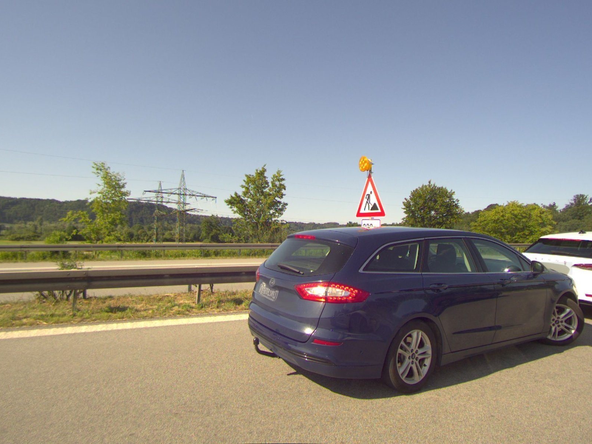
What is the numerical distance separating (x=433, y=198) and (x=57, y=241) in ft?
117

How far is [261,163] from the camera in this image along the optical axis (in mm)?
28105

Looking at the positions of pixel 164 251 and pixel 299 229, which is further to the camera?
pixel 164 251

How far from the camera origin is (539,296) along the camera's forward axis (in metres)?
4.50

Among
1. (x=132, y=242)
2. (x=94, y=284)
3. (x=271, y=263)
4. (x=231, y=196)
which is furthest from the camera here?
(x=231, y=196)

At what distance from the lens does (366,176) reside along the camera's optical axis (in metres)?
8.95

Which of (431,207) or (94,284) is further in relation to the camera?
(431,207)

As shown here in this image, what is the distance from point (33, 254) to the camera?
60.3 ft

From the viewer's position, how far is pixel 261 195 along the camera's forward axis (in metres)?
25.5

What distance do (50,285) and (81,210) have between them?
723 inches

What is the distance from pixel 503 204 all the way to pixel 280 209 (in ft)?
94.8

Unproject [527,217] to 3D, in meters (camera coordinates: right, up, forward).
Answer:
(26.32, 0.52, 42.25)

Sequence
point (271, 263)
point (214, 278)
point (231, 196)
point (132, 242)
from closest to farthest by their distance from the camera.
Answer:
point (271, 263), point (214, 278), point (132, 242), point (231, 196)

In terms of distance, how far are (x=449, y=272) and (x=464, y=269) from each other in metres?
0.45

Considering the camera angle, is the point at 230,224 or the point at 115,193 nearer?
the point at 115,193

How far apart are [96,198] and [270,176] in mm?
11799

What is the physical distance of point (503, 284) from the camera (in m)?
4.18

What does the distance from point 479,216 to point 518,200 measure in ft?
14.0

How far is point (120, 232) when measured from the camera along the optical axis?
910 inches

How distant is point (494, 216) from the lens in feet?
140

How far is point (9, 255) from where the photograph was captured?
18178 millimetres

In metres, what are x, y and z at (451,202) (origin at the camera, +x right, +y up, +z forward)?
(16.38, 1.95, 38.82)

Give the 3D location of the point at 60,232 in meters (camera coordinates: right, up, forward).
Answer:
(-12.84, -0.54, 19.42)
